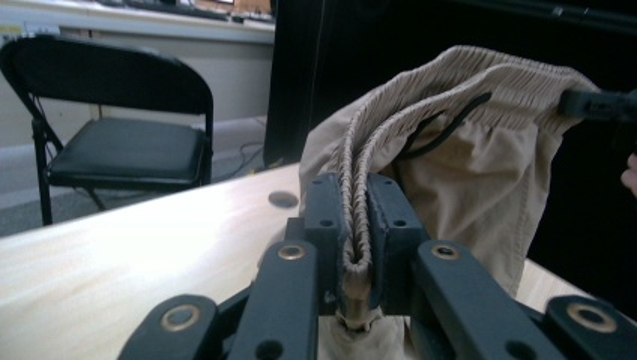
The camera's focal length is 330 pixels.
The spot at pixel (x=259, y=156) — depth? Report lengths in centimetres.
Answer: ~198.8 cm
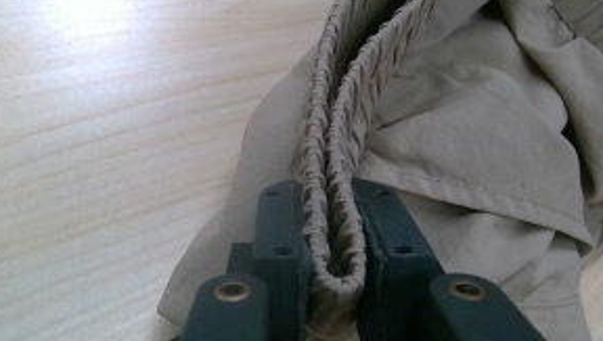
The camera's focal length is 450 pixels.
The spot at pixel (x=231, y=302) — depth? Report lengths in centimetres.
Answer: ~6.6 cm
